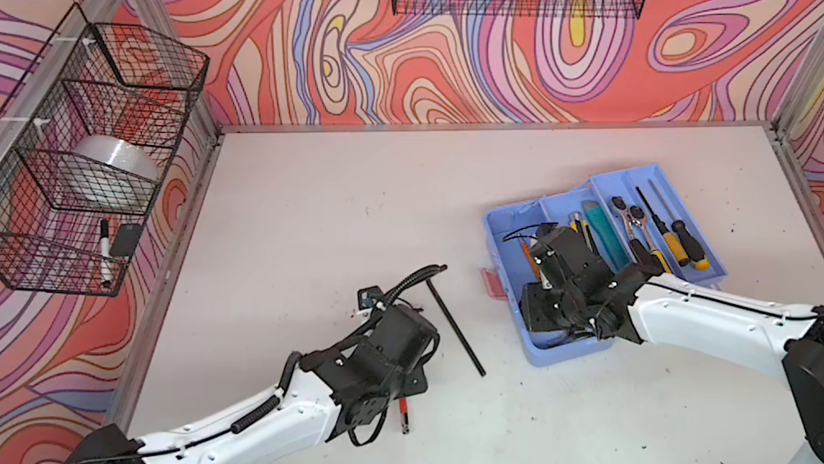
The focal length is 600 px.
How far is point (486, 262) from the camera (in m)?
1.027
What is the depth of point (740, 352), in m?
0.542
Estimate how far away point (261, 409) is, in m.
0.530
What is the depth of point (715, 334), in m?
0.559
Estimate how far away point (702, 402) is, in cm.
88.5
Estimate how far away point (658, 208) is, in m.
0.975
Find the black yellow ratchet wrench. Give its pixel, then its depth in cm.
(638, 214), 94.9 cm
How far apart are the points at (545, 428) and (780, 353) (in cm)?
44.5
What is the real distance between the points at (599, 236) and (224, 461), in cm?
65.2
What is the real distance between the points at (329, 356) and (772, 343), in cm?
42.5
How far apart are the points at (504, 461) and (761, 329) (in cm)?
45.7
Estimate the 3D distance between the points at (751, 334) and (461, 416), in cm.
47.9
